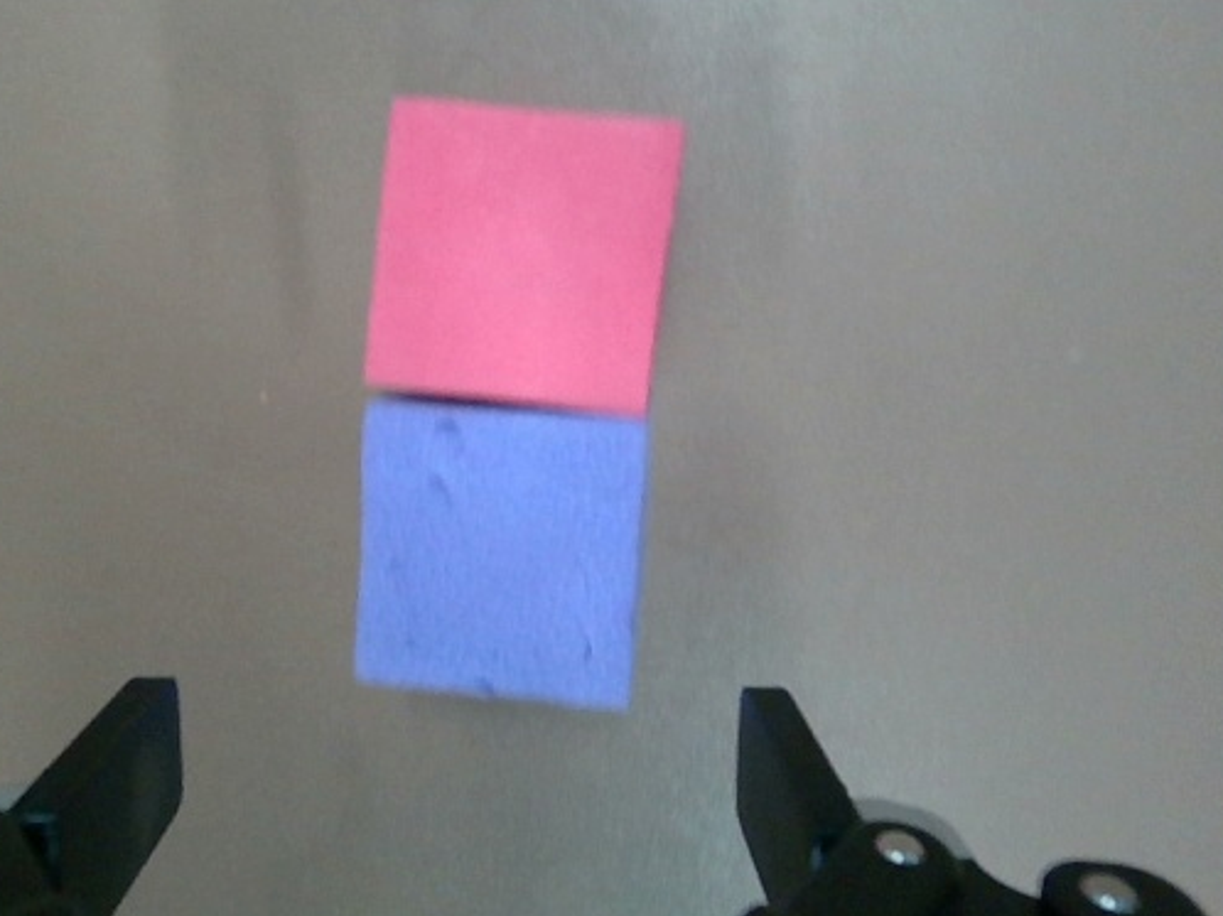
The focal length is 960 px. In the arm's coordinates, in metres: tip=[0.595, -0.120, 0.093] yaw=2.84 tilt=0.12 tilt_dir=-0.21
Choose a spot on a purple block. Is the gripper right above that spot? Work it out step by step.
Purple block: at (499, 553)
Going straight down, the gripper lands at: (493, 654)
Gap right in the picture ≈ 0.002 m
Gap up in the picture ≈ 0.021 m
Picture right, in the arm's axes = (cos(yaw), sin(yaw)) = (cos(2.84), sin(2.84)) = (-0.955, 0.297)
Picture up, in the arm's axes = (-sin(yaw), cos(yaw)) = (-0.297, -0.955)
Move = gap right × picture right + gap up × picture up = 0.002 × (-0.955, 0.297) + 0.021 × (-0.297, -0.955) = (-0.008, -0.019) m
Target = tip + move = (0.595, -0.120) + (-0.008, -0.019) = (0.587, -0.139) m
Length of the move = √((-0.008)² + (-0.019)²) = 0.021 m
Lined up (within 0.02 m)? 0.021 ≥ 0.02, so no
